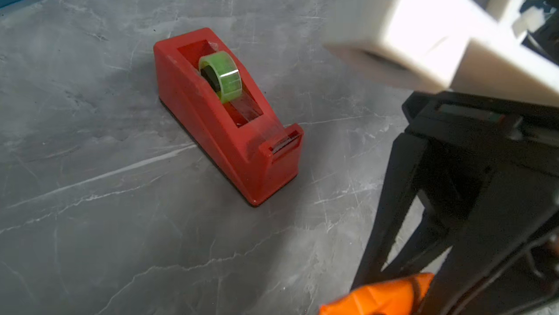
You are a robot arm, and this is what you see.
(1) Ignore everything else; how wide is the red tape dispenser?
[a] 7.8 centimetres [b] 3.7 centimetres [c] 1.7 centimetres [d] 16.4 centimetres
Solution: [a] 7.8 centimetres
